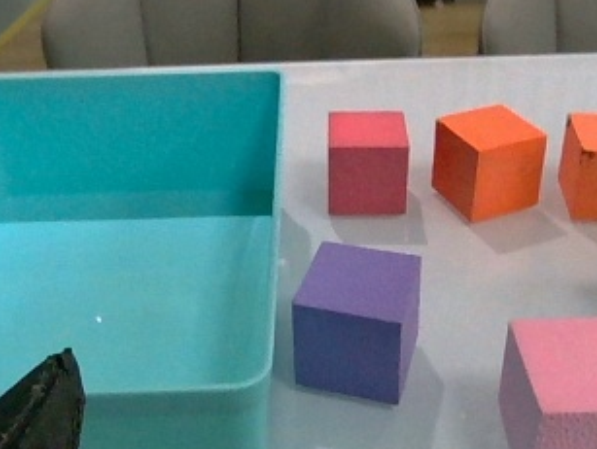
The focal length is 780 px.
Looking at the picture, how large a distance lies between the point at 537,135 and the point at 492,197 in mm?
55

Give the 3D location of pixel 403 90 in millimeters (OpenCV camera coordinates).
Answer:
(108, -138, 789)

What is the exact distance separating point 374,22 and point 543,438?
0.685 meters

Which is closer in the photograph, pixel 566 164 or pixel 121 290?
pixel 121 290

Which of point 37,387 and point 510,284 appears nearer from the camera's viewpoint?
point 37,387

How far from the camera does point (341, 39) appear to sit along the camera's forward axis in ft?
3.219

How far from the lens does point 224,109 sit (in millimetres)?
584

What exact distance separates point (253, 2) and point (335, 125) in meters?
0.511

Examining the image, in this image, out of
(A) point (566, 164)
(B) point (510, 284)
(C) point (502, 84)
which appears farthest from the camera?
(C) point (502, 84)

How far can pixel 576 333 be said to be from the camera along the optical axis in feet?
1.247

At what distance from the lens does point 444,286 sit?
52.0 centimetres

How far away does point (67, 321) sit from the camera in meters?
0.500

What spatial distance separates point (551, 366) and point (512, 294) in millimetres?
152

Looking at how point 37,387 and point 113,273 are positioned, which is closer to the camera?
point 37,387

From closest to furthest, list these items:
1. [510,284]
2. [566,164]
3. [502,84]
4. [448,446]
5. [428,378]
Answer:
[448,446], [428,378], [510,284], [566,164], [502,84]

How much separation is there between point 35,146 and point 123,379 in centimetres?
23.3

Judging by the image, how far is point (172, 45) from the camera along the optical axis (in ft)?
3.486

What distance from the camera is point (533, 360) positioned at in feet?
1.204

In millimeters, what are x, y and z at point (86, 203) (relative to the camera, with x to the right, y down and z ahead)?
(-167, -17, 613)

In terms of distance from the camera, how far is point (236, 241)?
567 mm

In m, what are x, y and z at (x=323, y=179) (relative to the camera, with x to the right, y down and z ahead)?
(0.021, -0.037, 0.642)

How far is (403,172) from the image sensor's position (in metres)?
0.566

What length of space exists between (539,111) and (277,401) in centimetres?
43.5
